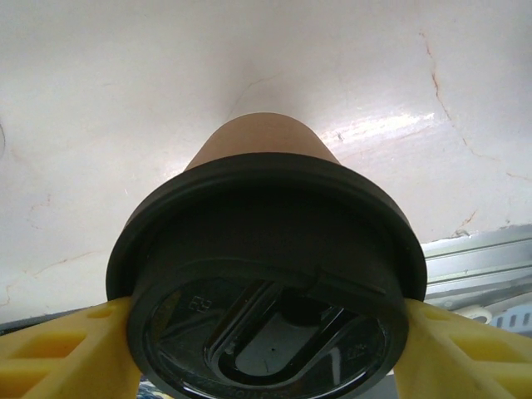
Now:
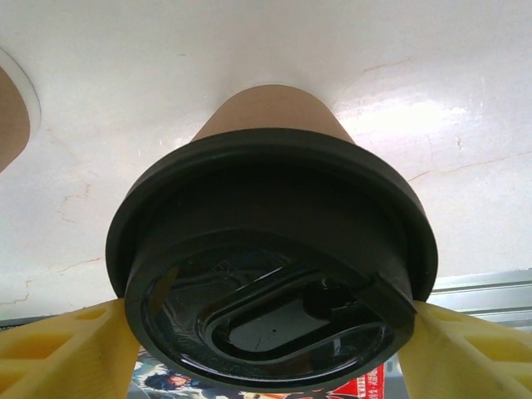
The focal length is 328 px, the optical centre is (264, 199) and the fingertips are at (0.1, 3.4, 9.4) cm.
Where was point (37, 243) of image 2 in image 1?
[12, 249]
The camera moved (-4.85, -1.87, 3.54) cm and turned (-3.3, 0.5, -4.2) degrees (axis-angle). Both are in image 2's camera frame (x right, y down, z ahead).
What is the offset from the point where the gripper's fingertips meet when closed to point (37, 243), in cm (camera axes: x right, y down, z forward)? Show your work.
Same point in image 1: (12, 249)
Lens distortion: small
With the camera's turn undone = (12, 249) rotated by (3.3, -0.5, 4.2) degrees = (7, 211)
Disparity in y = 211 - 243 = -32 px
Pixels from centre = 211 - 199 = 12 px
Depth = (focal length × move down - pixels from centre × move ahead) / disparity = (328 × (-1.87) - 12 × 3.54) / (-32) = (-613.36 - 42.48) / (-32) = -655.84 / (-32) = 20.5 cm
Right of the camera ≈ -14.4 cm
Down from the camera ≈ 2.8 cm
From the fingertips = (right, down, depth) - fingertips = (-14.4, 2.8, 20.5) - (0.1, 3.4, 9.4) = (-14.5, -0.6, 11.1) cm
Between the fingers? no
